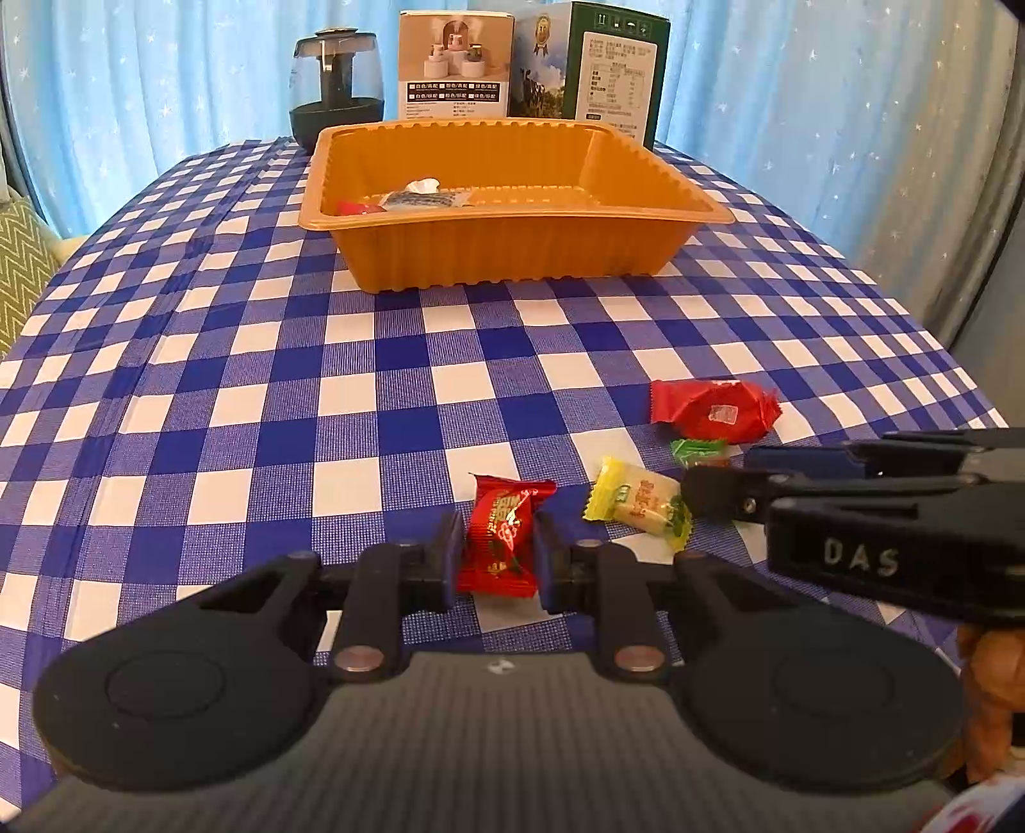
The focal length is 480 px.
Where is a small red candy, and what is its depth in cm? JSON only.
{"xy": [503, 536], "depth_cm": 14.3}
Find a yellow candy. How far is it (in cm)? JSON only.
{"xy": [638, 503], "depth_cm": 17.5}
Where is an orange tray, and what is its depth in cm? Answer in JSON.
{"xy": [513, 257], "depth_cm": 28.3}
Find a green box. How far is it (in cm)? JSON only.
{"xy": [599, 68], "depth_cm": 41.8}
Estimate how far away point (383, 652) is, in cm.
6.1
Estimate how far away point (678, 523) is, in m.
0.174
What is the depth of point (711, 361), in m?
0.263
